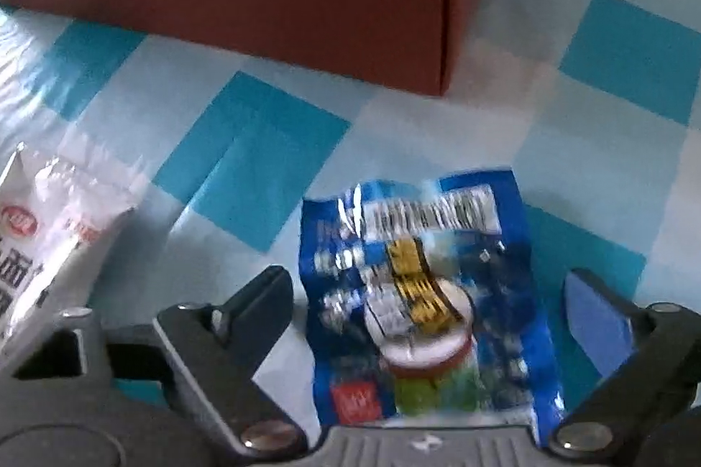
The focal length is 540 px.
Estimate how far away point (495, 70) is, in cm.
19.8
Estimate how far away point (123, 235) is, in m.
0.167
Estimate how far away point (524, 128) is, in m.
0.185
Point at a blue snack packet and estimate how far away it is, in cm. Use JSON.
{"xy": [427, 326], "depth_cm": 13.8}
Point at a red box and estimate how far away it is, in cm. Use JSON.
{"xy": [379, 5], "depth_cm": 15.8}
